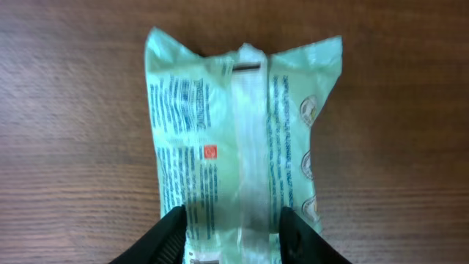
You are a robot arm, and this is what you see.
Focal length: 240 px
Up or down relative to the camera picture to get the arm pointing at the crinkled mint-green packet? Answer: up
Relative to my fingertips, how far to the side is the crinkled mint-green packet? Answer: right by 0.2 cm
